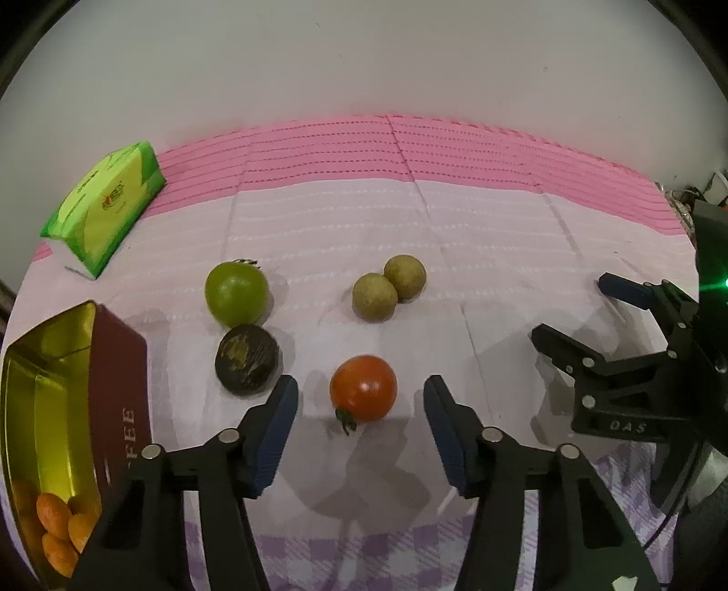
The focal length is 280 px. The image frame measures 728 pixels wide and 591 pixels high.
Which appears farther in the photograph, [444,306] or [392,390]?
[444,306]

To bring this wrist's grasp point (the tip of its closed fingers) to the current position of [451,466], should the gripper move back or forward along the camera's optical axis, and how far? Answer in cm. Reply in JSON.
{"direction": "back", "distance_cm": 5.6}

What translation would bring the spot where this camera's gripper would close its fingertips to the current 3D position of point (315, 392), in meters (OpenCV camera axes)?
(-0.023, 0.008, 0.008)

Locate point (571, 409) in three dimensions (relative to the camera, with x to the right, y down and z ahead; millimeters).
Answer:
(132, 63, 132)

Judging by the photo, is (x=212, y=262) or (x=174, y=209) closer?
(x=212, y=262)

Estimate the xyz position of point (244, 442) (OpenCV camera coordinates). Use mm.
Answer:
(-35, 40, 73)

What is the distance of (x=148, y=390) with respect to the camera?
0.433ft

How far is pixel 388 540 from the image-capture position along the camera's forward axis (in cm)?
10.1

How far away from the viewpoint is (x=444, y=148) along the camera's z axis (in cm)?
25.8

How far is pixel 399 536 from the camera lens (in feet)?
0.335

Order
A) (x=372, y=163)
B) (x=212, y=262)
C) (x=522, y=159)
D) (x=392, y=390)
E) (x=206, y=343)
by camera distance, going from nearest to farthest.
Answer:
(x=392, y=390), (x=206, y=343), (x=212, y=262), (x=372, y=163), (x=522, y=159)

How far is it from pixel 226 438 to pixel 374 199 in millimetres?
194

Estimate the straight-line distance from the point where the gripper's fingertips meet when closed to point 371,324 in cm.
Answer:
3.8

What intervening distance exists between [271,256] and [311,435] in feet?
0.385

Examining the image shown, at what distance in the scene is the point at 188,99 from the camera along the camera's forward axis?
0.223 m

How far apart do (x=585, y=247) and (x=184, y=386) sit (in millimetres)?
337

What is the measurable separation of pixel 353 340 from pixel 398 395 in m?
0.039

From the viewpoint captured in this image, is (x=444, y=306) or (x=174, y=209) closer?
(x=444, y=306)

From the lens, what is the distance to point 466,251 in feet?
0.615

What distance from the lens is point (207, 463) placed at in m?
0.060

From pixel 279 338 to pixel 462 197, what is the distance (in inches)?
7.31

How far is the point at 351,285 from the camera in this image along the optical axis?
0.559ft

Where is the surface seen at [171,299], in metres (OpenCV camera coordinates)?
(-0.133, -0.006, 0.163)

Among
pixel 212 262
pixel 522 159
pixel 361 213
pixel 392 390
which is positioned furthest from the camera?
pixel 522 159

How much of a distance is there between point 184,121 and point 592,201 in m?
0.529

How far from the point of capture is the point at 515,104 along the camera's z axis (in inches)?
10.51

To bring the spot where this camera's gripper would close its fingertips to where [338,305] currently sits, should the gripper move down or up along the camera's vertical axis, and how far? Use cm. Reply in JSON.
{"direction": "up", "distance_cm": 3.7}
